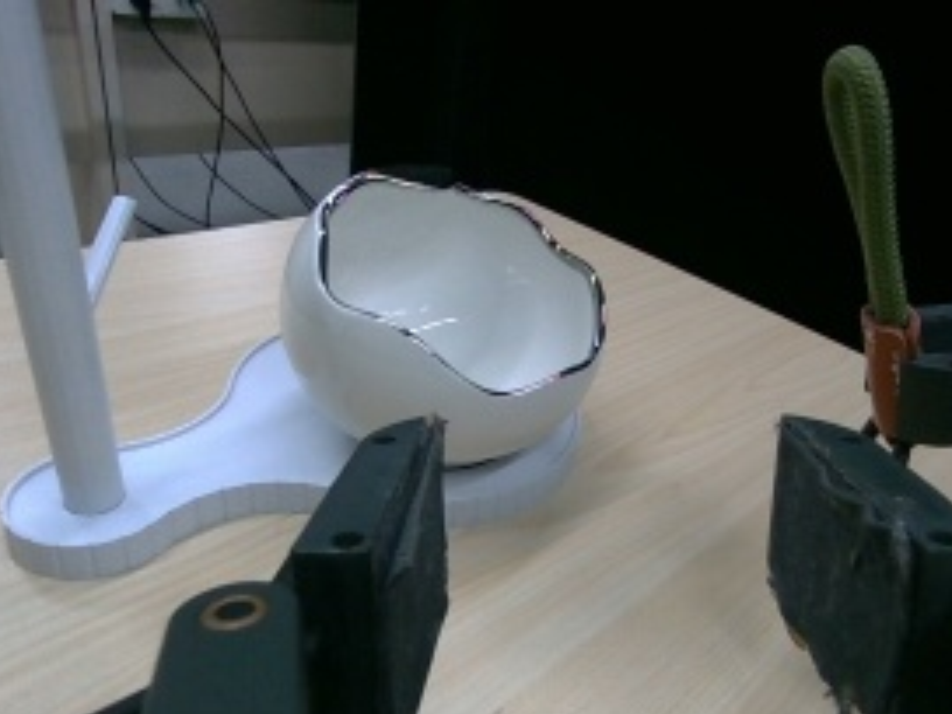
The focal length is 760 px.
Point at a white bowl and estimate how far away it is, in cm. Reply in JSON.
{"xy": [442, 306], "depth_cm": 37.1}
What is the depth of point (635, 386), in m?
0.448
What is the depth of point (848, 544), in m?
0.081
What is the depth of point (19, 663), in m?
0.231
